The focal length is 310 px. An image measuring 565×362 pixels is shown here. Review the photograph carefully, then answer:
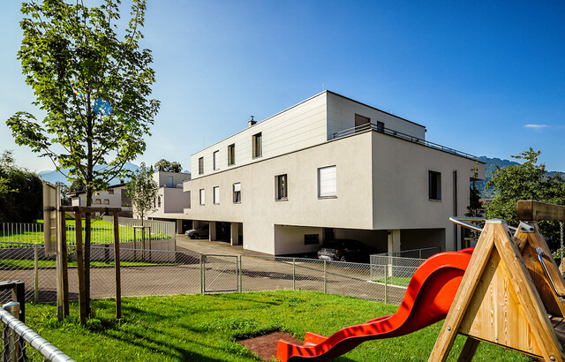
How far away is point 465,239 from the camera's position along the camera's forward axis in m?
20.3

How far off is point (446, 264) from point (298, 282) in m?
11.3

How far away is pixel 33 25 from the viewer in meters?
7.34

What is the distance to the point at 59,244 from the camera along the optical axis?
5.80 meters

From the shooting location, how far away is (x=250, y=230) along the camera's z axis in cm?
2356

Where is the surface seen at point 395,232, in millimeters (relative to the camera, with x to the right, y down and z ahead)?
(6004, 2755, 16344)

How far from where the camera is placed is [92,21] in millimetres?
7762

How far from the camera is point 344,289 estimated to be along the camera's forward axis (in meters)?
12.2

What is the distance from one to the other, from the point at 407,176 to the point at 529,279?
15672mm

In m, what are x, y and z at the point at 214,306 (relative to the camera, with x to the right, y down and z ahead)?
(-1.73, 3.18, 7.76)

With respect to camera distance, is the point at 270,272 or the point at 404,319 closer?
the point at 404,319

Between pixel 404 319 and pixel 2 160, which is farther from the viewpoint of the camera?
pixel 2 160

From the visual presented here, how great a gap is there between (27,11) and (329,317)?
10.1m

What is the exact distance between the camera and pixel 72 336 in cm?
511

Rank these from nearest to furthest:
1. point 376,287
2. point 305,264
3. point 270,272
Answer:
point 376,287 < point 270,272 < point 305,264

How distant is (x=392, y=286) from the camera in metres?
12.1

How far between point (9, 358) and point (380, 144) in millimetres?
15119

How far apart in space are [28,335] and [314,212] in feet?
53.8

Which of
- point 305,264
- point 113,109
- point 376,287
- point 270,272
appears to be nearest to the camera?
point 113,109

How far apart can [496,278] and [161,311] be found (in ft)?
22.3

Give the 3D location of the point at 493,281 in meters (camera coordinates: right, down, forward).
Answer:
(1.49, 0.71, 2.16)

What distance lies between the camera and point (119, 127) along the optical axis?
8.02 m

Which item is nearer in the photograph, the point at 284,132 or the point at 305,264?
the point at 305,264
